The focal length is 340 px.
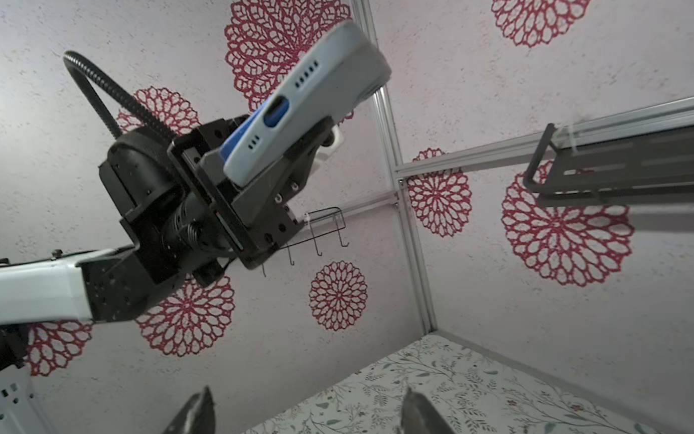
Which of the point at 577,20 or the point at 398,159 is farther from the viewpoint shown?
the point at 398,159

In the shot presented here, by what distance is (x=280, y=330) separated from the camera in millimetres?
804

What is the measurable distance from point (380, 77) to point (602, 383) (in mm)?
722

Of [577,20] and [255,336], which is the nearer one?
[577,20]

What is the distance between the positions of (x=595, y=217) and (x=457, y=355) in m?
0.398

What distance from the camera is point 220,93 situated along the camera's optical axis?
742mm

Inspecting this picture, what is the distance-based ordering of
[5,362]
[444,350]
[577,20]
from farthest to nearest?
[444,350]
[577,20]
[5,362]

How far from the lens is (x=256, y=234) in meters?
0.228

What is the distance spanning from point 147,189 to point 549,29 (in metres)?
0.613

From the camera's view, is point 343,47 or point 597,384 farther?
point 597,384

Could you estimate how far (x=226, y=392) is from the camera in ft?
2.434

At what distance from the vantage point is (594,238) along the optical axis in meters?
0.589

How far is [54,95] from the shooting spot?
59.6 centimetres

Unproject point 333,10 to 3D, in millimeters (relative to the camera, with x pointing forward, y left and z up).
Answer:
(881, 41, 502)

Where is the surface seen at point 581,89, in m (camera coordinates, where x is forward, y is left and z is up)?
(0.547, -0.344, 0.178)

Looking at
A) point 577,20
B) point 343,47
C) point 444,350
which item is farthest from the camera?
point 444,350

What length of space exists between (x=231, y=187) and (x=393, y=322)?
816 millimetres

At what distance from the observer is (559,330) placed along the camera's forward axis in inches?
26.62

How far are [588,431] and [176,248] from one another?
2.098 ft

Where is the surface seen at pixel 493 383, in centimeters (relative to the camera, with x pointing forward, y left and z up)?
(69.3, -28.1, -30.5)

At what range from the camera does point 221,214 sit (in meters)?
0.222

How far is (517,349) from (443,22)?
65.9 cm

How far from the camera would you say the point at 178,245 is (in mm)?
271
